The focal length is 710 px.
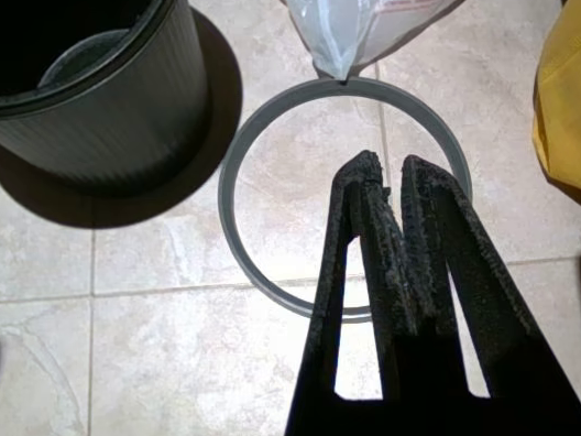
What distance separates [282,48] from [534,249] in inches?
13.33

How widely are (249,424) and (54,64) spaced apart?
1.485 ft

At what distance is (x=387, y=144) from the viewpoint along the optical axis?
28.61 inches

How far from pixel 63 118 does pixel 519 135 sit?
0.442 metres

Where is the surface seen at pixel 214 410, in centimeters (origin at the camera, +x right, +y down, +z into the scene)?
(-6.9, 17.6, 66.2)

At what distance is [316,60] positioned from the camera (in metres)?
0.736

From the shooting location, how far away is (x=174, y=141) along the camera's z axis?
68.7 cm

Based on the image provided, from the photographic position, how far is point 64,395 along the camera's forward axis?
67.9cm

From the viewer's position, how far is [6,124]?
1.840ft

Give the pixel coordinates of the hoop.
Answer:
(237,161)

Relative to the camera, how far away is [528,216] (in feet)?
2.268

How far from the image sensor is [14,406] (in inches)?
26.80

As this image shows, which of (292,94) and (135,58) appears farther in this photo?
(292,94)

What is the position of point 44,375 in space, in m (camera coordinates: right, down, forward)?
(-0.229, 0.148, 0.686)

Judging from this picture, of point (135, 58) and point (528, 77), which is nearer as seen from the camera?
point (135, 58)

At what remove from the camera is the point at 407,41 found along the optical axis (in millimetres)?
765

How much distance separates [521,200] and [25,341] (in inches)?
19.72
